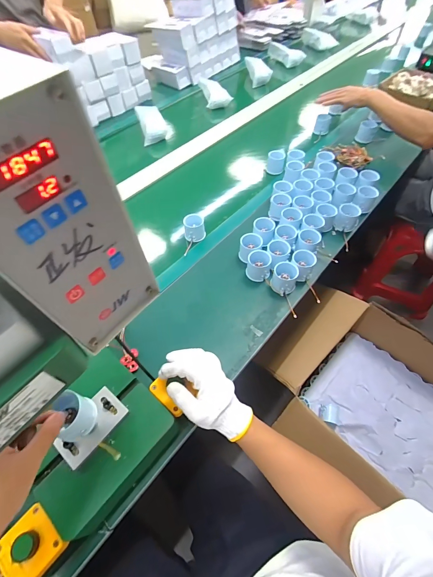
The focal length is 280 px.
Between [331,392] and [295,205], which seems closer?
[295,205]

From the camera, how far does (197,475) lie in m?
0.699

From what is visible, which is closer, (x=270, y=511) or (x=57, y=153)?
(x=57, y=153)

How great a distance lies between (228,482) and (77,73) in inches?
56.47

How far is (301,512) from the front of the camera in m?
0.429

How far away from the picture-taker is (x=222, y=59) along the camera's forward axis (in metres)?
1.494

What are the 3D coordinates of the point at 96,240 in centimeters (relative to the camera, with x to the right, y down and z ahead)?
(-8.0, -3.2, 18.9)

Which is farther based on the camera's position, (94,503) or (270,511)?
(270,511)

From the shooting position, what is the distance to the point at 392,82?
3.920 ft

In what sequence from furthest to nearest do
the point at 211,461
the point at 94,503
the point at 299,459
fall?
the point at 211,461 → the point at 299,459 → the point at 94,503

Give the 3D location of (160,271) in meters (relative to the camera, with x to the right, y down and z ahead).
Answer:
(-0.137, -0.040, 0.689)

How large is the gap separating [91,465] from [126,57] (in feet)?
4.737

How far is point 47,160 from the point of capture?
0.466 feet

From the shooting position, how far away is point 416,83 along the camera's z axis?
116.4 cm

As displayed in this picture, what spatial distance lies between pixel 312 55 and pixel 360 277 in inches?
57.62

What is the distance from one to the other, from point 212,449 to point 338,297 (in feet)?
2.041

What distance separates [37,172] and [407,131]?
115.4cm

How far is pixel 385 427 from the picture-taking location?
88.9 cm

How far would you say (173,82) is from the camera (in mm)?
1365

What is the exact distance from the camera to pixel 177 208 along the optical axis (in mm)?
1901

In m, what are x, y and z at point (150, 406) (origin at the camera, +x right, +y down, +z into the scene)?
(-0.104, 0.185, 0.444)

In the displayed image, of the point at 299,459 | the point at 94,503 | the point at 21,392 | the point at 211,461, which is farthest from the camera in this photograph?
the point at 211,461

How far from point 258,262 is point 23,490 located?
530mm
